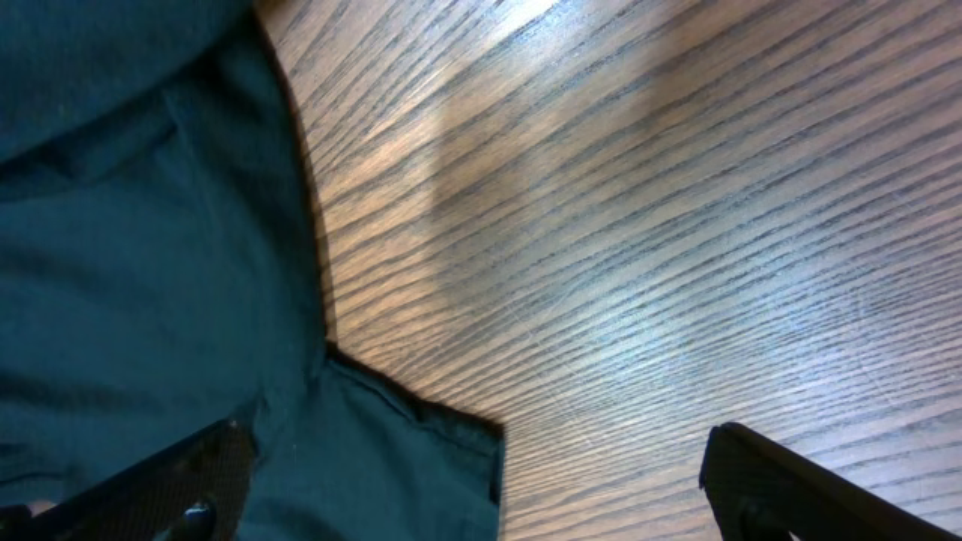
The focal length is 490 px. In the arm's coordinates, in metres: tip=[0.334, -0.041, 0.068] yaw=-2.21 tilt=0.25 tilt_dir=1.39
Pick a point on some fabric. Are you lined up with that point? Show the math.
Fabric: at (161, 322)
Where the gripper would land: (531, 259)
Offset right in the image ~ -0.154 m
Offset up in the image ~ -0.049 m
Image right, in the arm's axes = (cos(yaw), sin(yaw)) = (cos(-2.21), sin(-2.21)) = (-0.597, -0.803)
Image up, in the arm's axes = (-sin(yaw), cos(yaw)) = (0.803, -0.597)
Move = offset right * image right + offset up * image up = -0.154 * (-0.597, -0.803) + (-0.049) * (0.803, -0.597) = (0.053, 0.153) m
Goal = tip + move = (0.334, -0.041) + (0.053, 0.153) = (0.387, 0.112) m
Length of the move = sqrt(0.053**2 + 0.153**2) = 0.162 m
Lined up (within 0.02 m)? 0.162 >= 0.02, so no
